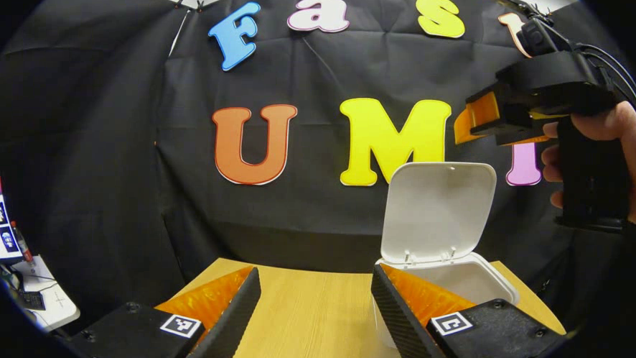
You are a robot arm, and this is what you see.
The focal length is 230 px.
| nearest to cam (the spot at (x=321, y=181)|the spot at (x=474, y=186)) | The spot at (x=474, y=186). |
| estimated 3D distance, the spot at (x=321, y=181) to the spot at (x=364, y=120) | 24.1cm. |
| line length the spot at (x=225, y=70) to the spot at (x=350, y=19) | 48.4cm. |
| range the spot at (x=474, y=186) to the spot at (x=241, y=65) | 78.1cm. |
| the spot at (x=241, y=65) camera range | 67.2cm. |
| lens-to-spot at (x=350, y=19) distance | 60.4cm. |
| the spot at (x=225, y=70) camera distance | 68.2cm. |
